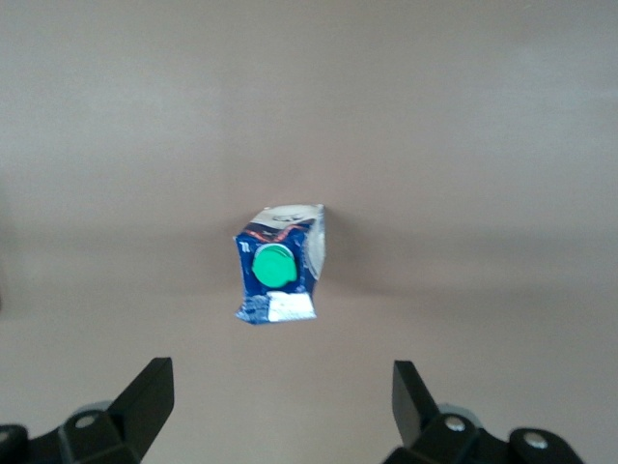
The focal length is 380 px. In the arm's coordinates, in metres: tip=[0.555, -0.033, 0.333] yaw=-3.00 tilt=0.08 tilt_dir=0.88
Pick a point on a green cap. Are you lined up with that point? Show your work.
Green cap: at (273, 268)
Going straight down, the gripper lands at: (307, 274)
Offset right in the image ≈ -0.026 m
Offset up in the image ≈ 0.009 m
Image right, in the arm's axes = (cos(yaw), sin(yaw)) = (cos(-3.00), sin(-3.00)) = (-0.990, -0.141)
Image up, in the arm's axes = (-sin(yaw), cos(yaw)) = (0.141, -0.990)
Move = offset right × image right + offset up × image up = -0.026 × (-0.990, -0.141) + 0.009 × (0.141, -0.990) = (0.027, -0.005) m
Goal = tip + move = (0.555, -0.033) + (0.027, -0.005) = (0.582, -0.038) m
Length of the move = √(0.027² + (-0.005)²) = 0.027 m
Lined up (within 0.02 m)? 0.027 ≥ 0.02, so no
